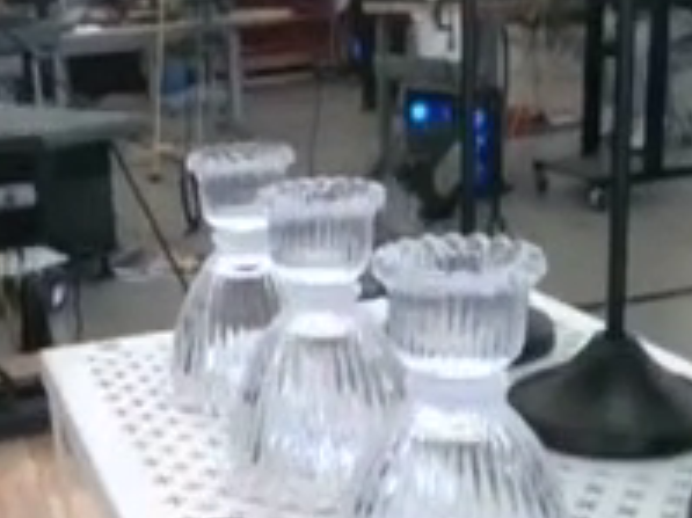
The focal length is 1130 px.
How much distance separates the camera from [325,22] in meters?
5.074

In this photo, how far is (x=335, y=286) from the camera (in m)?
0.349

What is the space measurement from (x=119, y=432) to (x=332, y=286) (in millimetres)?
103

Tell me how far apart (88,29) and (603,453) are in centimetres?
446.8

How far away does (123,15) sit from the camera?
15.307ft

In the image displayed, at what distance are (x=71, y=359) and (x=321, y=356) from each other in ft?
0.514

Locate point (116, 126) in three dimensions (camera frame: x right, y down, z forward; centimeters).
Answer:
(-26.0, -14.8, 127.2)

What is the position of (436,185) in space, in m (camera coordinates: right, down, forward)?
(0.275, -0.228, 3.826)

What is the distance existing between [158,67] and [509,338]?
4.711m

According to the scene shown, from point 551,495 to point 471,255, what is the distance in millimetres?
62

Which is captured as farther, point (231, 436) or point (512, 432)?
point (231, 436)

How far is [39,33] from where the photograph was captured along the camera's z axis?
14.159 ft

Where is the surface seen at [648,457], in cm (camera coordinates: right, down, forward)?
(9.3, 6.3, 37.0)

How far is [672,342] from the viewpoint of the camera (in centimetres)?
329.4

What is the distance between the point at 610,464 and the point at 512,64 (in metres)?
5.142

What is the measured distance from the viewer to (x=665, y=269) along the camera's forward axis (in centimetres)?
399.7

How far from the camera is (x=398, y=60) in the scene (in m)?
5.202

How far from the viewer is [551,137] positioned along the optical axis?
5.383 m

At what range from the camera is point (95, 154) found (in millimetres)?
1285
